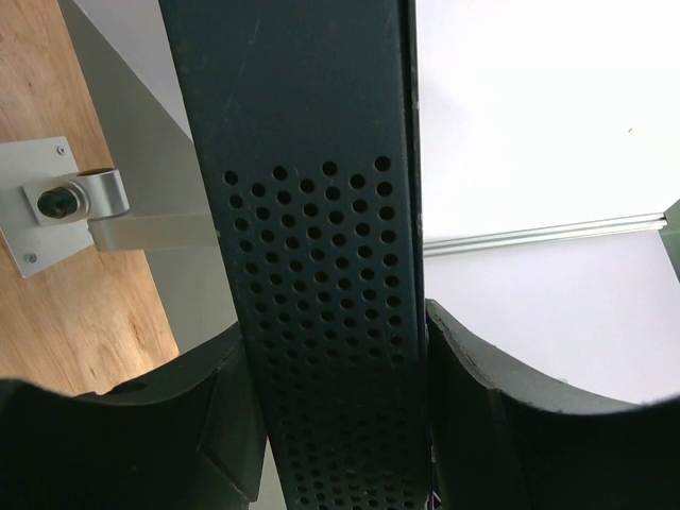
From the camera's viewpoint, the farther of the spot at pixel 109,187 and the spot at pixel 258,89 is the spot at pixel 109,187.
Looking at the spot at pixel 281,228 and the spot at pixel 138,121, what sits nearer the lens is the spot at pixel 281,228.
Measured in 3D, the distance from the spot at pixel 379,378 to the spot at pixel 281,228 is 44mm.
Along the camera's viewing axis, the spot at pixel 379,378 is 101mm out.
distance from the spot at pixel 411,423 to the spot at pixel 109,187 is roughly 319mm
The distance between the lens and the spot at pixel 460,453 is 91mm.
